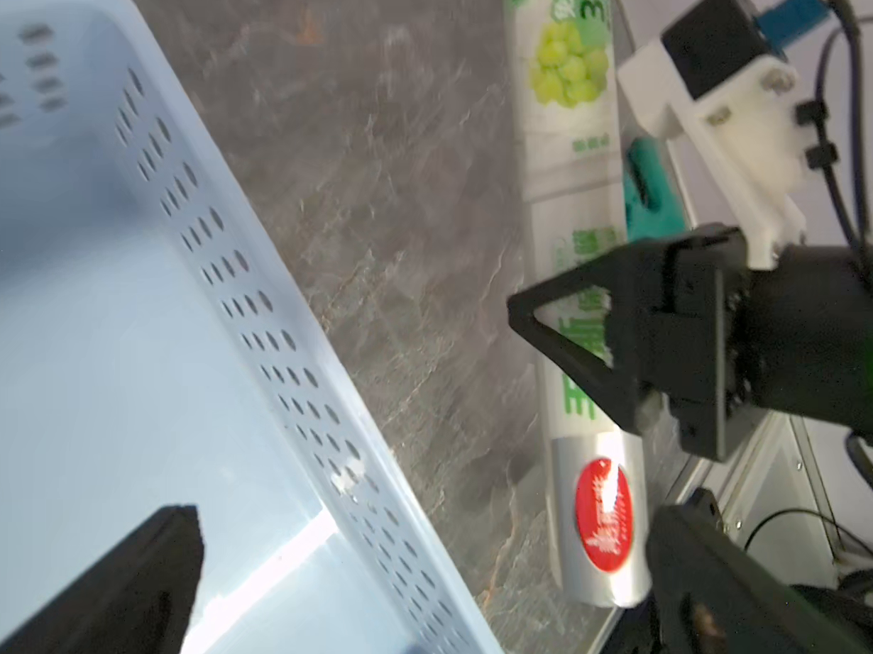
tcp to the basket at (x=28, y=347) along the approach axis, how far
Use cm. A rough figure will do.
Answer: about 8 cm
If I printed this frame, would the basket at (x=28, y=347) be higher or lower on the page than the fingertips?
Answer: higher
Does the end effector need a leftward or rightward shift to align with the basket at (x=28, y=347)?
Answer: left
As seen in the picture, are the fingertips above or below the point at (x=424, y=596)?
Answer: above
